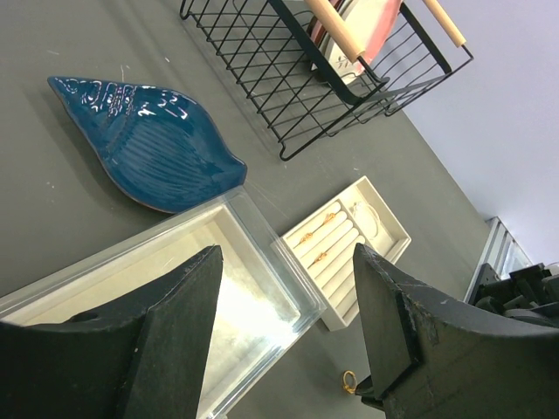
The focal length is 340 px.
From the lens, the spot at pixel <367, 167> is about 63.5 centimetres away.
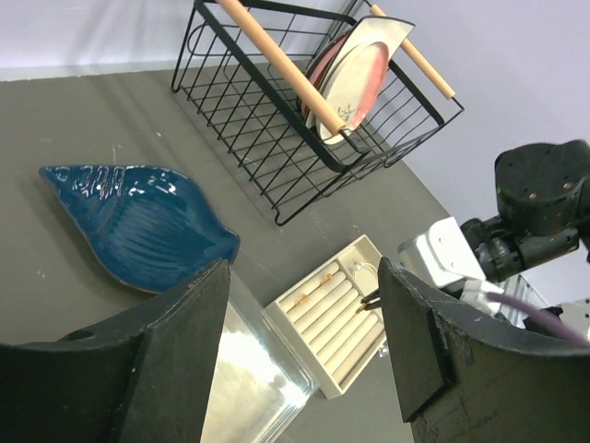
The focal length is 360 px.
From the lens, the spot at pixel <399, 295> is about 11.6 centimetres away.
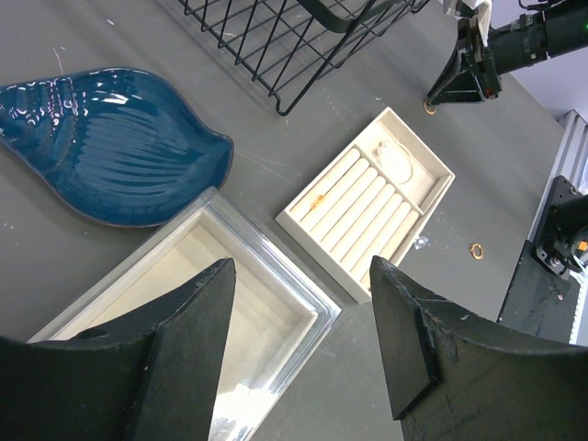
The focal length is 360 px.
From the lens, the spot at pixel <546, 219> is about 56.8 centimetres away.
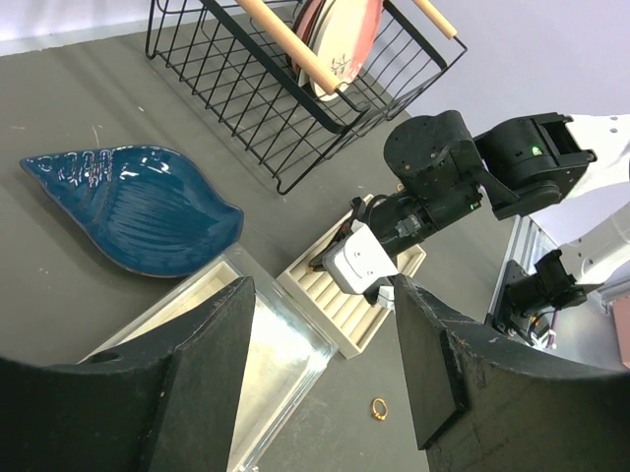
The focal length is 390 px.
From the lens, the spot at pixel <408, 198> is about 38.1 centimetres away.
